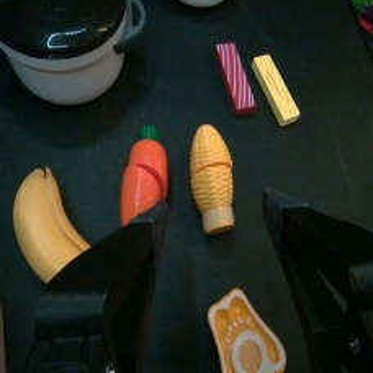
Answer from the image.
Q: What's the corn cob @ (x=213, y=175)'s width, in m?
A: 0.037 m.
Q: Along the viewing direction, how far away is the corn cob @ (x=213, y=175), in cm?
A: 21.6 cm.
